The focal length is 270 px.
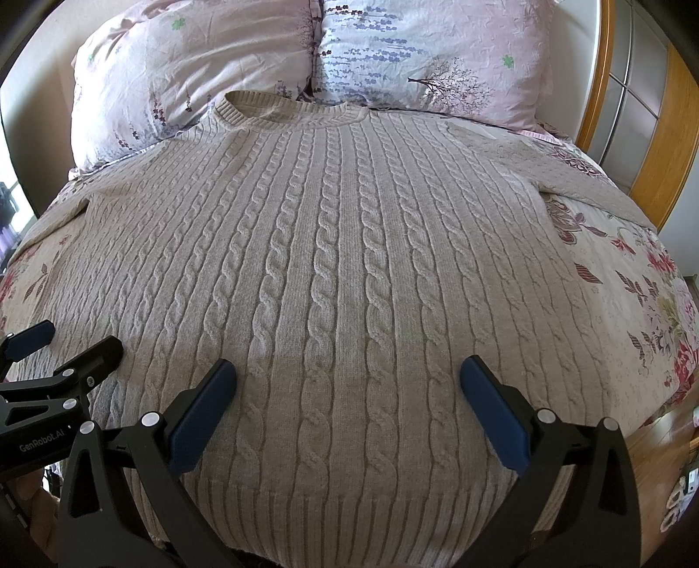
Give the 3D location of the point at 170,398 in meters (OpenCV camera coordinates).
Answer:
(-0.081, 0.052, 0.094)

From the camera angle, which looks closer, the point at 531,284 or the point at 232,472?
the point at 232,472

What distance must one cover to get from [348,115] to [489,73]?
0.24m

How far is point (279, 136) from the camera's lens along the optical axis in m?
0.28

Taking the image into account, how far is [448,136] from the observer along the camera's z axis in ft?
0.88

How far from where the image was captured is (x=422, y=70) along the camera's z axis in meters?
0.30

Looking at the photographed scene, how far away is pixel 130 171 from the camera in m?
0.27

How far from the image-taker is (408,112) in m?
0.37

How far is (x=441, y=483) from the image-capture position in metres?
0.08

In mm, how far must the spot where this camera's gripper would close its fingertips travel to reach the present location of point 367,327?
21

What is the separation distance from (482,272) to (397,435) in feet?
0.32

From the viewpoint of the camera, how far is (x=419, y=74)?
308 mm

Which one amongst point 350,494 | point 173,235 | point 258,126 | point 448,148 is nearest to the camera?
point 350,494

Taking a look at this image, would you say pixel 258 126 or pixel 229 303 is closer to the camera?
pixel 229 303

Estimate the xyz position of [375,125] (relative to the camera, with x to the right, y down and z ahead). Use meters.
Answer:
(0.033, -0.198, 0.295)

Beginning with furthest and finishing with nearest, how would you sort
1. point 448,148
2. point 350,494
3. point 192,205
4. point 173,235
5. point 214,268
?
1. point 448,148
2. point 192,205
3. point 173,235
4. point 214,268
5. point 350,494

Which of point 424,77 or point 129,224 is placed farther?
point 424,77

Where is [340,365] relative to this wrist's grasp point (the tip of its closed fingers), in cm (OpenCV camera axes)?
(-0.4, -0.3, -2.1)

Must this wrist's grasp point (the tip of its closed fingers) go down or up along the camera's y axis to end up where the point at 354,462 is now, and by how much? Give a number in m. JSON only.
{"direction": "down", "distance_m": 0.029}

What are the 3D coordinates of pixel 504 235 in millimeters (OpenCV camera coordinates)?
(105, -32, 157)

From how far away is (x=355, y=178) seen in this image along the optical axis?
201mm

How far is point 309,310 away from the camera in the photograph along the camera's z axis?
0.12 meters

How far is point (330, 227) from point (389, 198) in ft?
0.17

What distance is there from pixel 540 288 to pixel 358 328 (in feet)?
0.36

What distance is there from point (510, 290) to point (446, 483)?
0.10m

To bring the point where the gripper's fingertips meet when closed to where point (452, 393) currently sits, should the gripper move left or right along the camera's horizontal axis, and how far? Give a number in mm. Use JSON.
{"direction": "right", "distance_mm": 41}

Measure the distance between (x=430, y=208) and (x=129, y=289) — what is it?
21.4 centimetres
